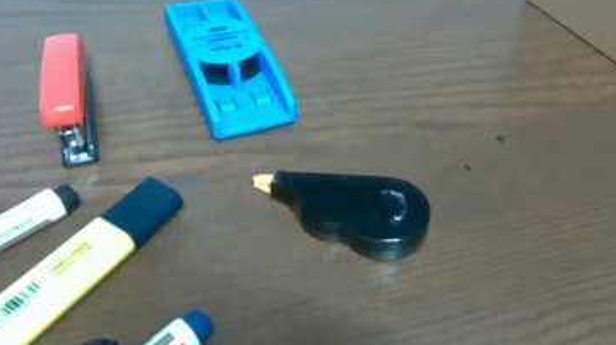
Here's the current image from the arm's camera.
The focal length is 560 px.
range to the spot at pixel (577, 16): 43 cm
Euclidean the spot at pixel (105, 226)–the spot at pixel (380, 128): 17 cm
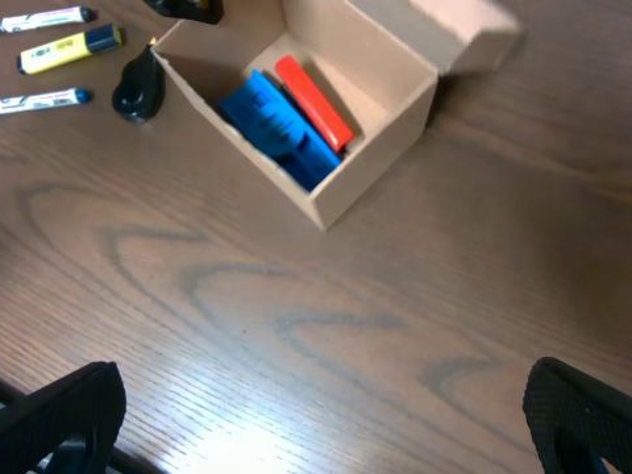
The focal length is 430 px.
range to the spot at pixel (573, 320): 36 cm
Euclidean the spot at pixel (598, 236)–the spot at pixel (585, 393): 36 cm
